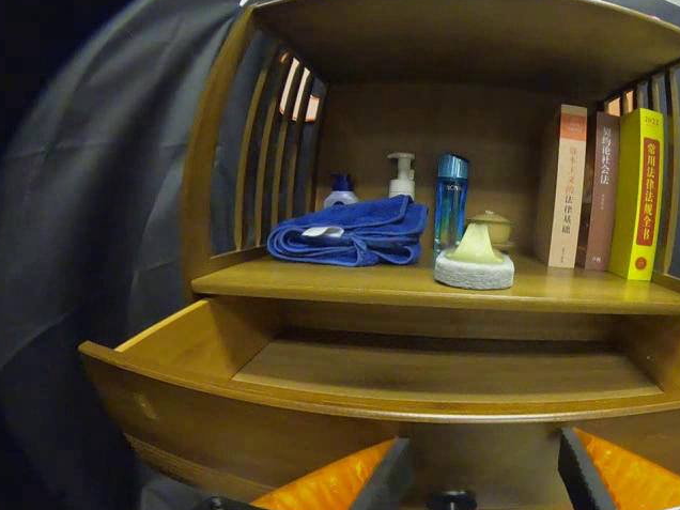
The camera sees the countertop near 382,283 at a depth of 322 mm.
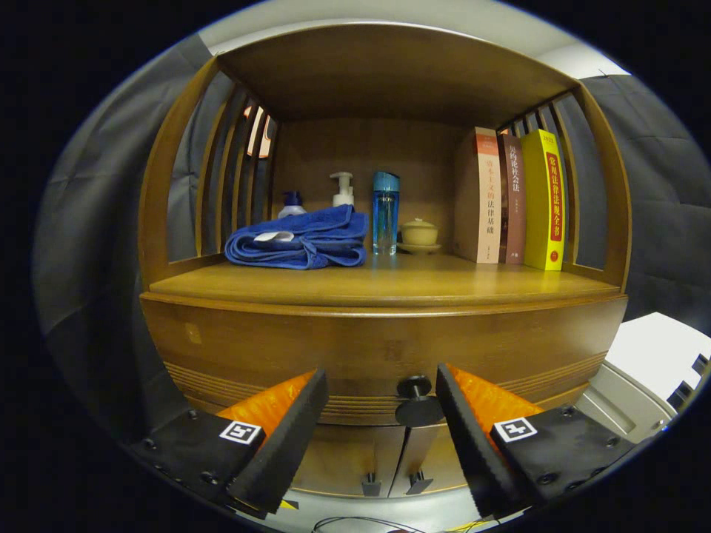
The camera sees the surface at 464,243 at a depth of 430 mm.
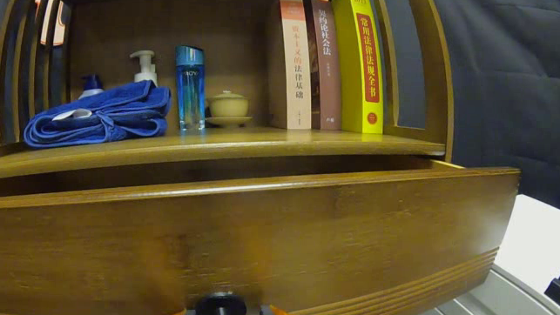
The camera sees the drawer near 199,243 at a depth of 127 mm.
